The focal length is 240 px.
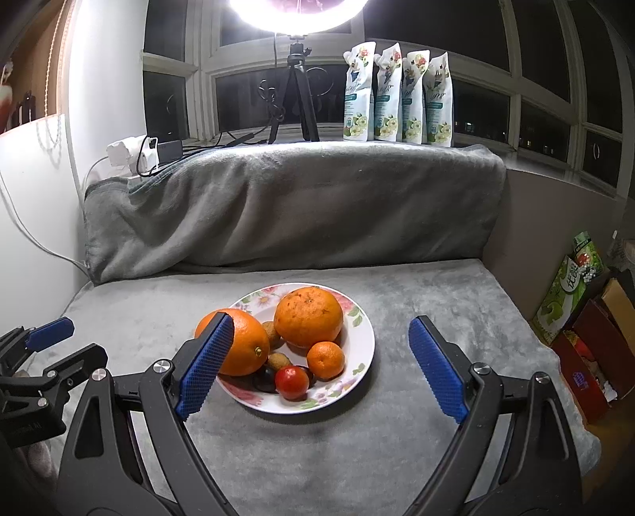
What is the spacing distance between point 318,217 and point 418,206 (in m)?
0.15

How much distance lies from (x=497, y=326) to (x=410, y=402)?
0.558 feet

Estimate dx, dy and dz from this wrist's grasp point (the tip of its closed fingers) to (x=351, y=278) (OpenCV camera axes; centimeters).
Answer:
(4.8, 0.7, 24.4)

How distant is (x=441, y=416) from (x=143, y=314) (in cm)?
41.8

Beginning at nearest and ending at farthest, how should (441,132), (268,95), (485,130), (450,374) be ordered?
(450,374), (268,95), (441,132), (485,130)

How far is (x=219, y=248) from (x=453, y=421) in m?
0.40

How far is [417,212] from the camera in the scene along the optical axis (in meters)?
0.36

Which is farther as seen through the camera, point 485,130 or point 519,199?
point 485,130

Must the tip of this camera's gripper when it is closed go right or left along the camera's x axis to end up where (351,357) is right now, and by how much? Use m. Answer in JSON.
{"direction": "right", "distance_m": 0.032}

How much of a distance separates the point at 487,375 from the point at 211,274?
0.41 metres

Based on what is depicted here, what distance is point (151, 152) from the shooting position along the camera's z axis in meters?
0.35

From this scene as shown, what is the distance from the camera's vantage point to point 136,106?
0.47m

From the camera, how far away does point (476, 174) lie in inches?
12.55

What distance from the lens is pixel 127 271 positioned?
1.207 feet

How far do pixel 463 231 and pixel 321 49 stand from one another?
939 mm

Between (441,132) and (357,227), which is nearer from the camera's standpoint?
(357,227)

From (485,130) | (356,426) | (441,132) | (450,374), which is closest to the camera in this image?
(450,374)

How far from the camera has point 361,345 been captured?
240 millimetres

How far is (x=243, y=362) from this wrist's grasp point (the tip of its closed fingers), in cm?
10.2

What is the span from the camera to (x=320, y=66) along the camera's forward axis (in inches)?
33.50

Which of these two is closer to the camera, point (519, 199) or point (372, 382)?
point (372, 382)

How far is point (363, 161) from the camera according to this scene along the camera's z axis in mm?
320

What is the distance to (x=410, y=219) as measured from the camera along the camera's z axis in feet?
1.19

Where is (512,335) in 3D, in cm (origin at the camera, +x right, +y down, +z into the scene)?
(25.8, 11.3, 23.6)

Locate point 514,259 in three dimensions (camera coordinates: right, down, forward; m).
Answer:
(0.432, 0.019, 0.414)

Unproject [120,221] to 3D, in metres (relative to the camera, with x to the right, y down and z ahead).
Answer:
(-0.386, -0.056, 0.353)

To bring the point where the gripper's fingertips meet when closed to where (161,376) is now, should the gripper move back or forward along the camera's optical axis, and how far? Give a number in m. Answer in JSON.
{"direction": "back", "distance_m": 0.067}
